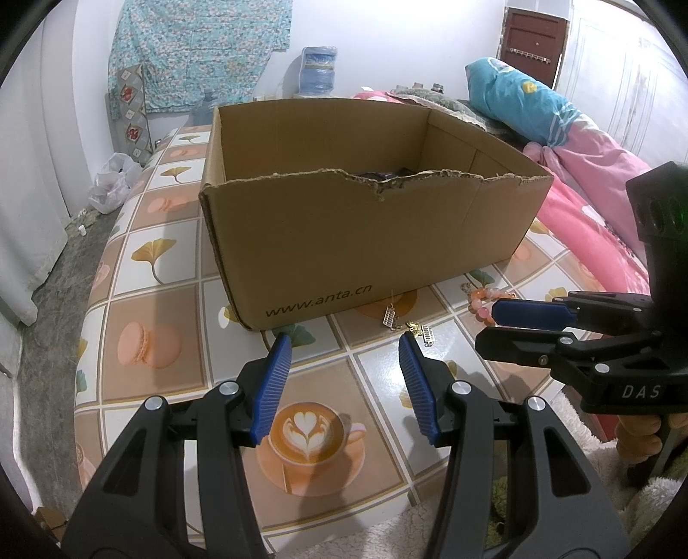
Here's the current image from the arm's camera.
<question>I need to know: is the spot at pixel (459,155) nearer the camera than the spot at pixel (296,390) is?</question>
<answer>No.</answer>
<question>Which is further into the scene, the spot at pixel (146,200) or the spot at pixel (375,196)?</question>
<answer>The spot at pixel (146,200).</answer>
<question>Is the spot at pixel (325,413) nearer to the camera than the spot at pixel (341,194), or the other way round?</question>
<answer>The spot at pixel (341,194).</answer>
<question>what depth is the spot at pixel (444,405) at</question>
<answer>2.9 in.</answer>
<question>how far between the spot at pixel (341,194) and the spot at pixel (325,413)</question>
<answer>5.0 in.</answer>
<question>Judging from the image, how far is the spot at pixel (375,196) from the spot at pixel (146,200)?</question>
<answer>13.0 in.</answer>
